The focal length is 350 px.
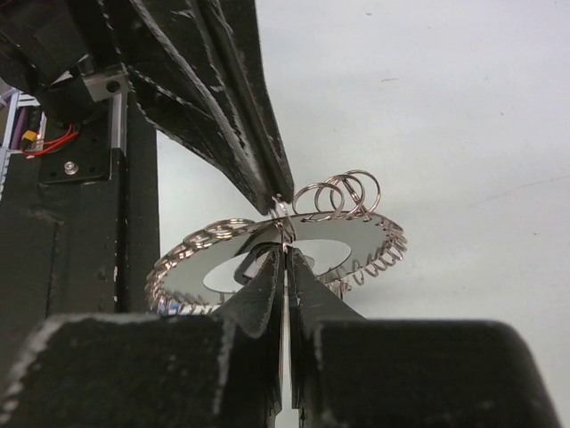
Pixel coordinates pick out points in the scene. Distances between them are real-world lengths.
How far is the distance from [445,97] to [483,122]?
0.060 metres

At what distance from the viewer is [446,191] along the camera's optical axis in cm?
41.2

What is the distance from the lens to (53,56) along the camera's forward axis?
0.308 m

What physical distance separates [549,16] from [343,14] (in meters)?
0.365

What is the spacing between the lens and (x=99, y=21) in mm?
138

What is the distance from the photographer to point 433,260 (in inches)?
14.69

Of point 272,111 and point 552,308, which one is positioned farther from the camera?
point 552,308

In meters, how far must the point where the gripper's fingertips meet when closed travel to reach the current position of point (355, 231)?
0.048

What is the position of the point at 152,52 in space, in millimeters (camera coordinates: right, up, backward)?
(-55, 66, -139)

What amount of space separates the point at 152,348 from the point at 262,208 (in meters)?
0.109

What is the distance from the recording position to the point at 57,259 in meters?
0.337

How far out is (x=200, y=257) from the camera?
0.516 ft

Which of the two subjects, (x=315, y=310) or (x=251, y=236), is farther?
(x=251, y=236)

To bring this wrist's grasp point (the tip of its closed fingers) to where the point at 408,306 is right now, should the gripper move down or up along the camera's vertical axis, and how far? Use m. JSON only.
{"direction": "down", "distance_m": 0.074}

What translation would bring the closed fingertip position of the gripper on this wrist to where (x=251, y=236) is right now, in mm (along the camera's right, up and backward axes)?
(-15, 8, -2)

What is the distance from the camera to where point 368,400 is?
3.0 cm

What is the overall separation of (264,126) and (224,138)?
0.070ft

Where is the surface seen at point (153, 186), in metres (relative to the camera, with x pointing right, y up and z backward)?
(-0.152, 0.033, -0.390)

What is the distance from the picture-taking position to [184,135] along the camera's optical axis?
15.7 centimetres

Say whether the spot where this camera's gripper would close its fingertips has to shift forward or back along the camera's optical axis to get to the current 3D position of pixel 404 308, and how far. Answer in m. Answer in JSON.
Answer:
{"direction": "forward", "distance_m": 0.199}

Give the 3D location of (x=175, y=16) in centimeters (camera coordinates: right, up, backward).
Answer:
(-3.7, 6.6, -11.4)

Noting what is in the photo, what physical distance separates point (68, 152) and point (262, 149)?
0.353m

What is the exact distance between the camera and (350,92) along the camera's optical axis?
0.467 meters

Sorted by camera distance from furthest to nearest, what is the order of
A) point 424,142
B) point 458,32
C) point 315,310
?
point 458,32 → point 424,142 → point 315,310

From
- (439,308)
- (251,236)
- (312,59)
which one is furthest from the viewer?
(312,59)

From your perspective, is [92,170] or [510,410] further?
[92,170]

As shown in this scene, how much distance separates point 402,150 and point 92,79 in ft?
1.188
